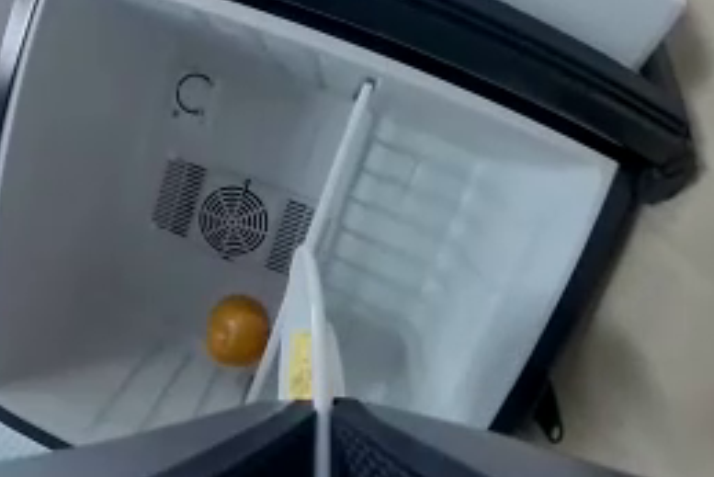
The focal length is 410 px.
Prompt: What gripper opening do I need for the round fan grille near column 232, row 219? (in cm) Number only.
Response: 8.3

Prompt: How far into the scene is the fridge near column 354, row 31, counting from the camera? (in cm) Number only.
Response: 23.5

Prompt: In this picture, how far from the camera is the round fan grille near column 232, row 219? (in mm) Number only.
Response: 477

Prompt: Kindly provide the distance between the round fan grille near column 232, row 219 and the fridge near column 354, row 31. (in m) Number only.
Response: 0.300

